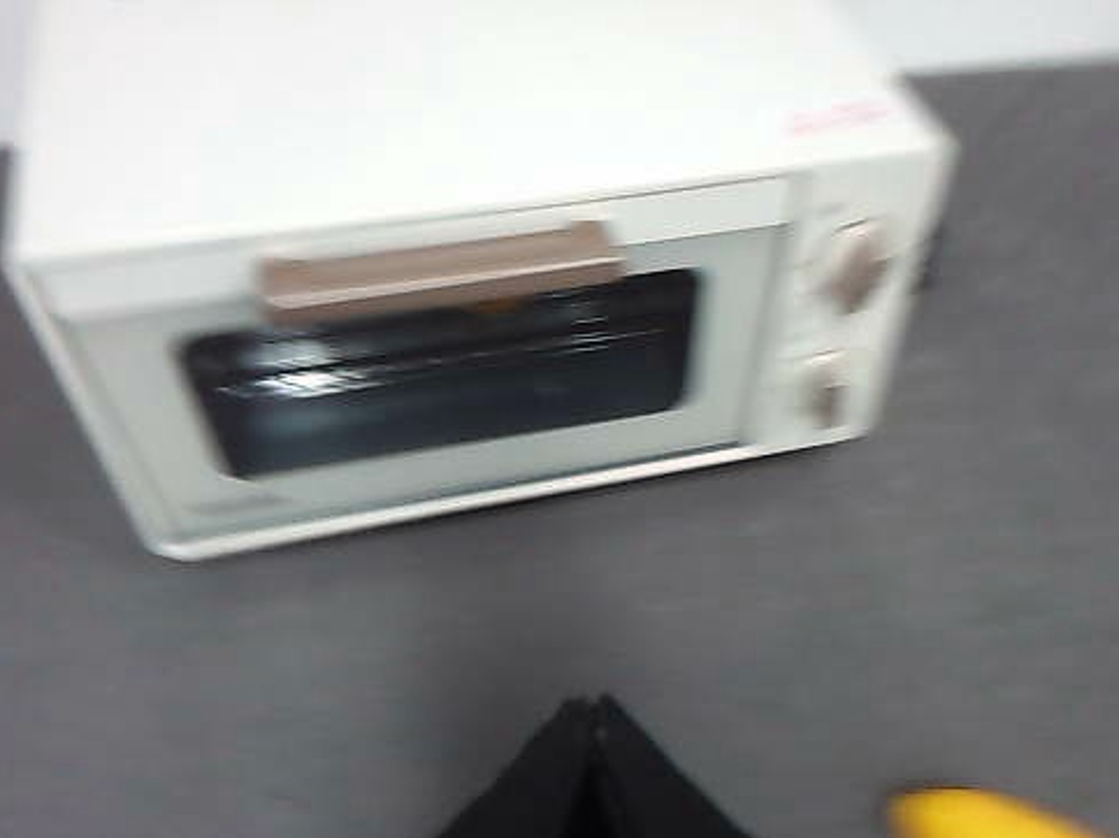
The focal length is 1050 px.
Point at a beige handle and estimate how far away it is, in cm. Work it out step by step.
Position in the image: (305, 291)
Edge pixels: (261, 295), (614, 251)
Size in the image = sqrt((614 - 261)^2 + (295 - 251)^2) = 356 px
Actual size: about 12.9 cm
Depth = focal length * actual size / size in the image = 1050 * 12.9 / 356 = 38.0 cm
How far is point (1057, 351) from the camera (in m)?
0.643
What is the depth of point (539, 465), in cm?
52.4
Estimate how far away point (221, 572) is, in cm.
53.4
